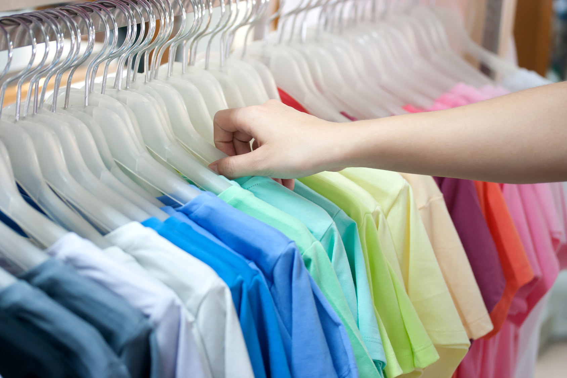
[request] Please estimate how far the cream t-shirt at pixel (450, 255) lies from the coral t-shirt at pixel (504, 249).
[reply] 0.124 metres
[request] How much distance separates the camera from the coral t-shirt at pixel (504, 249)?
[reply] 0.937 metres
